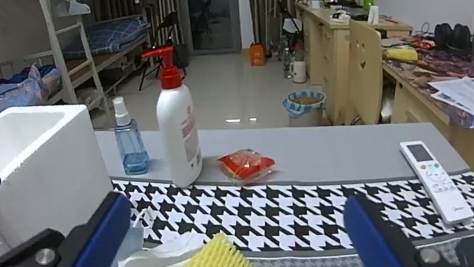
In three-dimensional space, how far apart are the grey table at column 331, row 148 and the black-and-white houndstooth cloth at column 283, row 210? 16.6 centimeters
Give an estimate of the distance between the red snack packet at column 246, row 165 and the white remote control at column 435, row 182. 28.0 centimeters
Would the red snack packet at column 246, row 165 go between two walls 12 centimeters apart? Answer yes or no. yes
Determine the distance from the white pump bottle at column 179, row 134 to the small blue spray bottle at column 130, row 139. 10.2 centimeters
